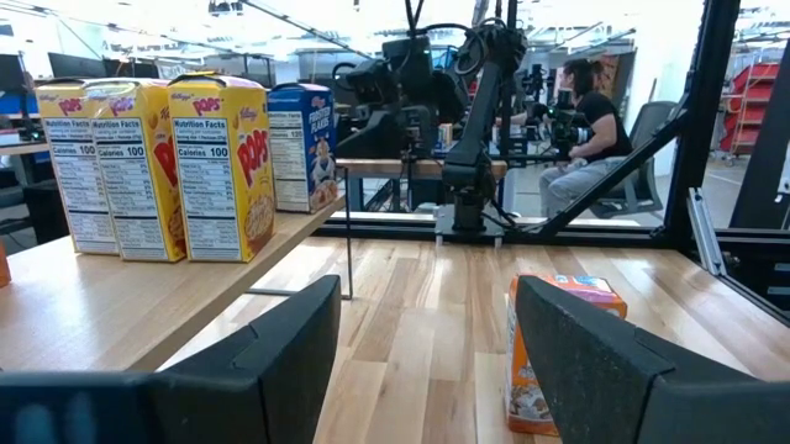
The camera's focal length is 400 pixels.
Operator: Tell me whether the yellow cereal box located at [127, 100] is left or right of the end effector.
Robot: Left
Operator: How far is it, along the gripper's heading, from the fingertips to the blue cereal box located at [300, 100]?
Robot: 12 inches
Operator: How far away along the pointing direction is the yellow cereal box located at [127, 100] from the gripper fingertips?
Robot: 7 inches
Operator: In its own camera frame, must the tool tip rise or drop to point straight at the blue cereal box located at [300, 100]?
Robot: Up
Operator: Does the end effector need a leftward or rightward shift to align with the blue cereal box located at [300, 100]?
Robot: Left
